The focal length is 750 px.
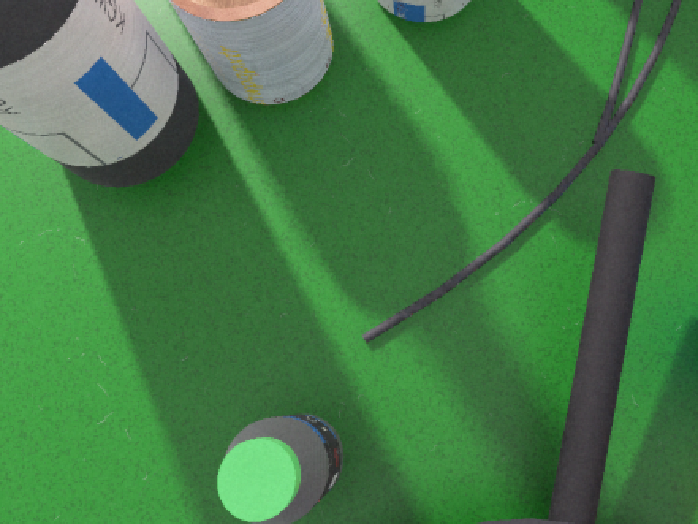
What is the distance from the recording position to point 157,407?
0.42 metres

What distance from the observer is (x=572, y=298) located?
0.41 metres

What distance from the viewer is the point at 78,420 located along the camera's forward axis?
425 mm

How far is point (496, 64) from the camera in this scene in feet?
1.44

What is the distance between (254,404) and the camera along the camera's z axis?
0.42m

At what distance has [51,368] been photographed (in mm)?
431
